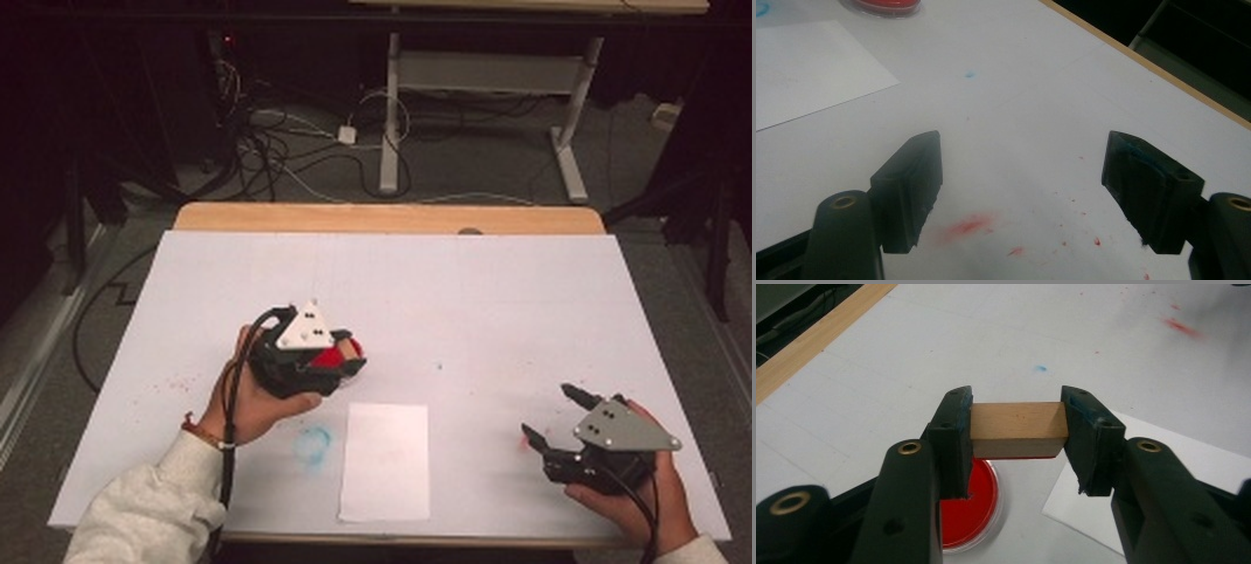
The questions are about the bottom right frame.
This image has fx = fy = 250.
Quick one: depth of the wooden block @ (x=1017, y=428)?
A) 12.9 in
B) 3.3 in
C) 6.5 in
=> B) 3.3 in
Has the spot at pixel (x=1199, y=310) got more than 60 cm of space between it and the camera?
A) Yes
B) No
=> B) No
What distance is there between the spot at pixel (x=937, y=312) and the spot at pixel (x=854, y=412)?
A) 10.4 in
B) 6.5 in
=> B) 6.5 in
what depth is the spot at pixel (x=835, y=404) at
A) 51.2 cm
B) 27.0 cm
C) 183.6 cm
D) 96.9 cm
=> B) 27.0 cm
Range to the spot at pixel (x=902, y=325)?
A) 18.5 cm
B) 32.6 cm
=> B) 32.6 cm
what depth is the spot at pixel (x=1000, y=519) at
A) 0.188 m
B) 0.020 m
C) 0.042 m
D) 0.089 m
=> A) 0.188 m
